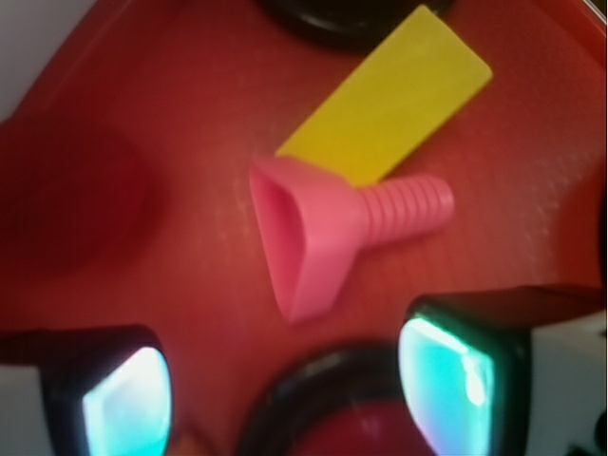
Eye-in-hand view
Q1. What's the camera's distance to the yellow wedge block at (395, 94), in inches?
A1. Approximately 3.6 inches

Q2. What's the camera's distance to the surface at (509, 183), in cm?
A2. Approximately 11.0 centimeters

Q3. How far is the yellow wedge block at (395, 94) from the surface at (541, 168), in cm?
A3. Approximately 6.9 centimeters

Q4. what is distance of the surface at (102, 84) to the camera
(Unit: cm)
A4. Approximately 10.6 centimeters

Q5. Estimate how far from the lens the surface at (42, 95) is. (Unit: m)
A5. Approximately 0.103 meters

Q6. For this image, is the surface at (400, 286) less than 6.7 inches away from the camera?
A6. Yep

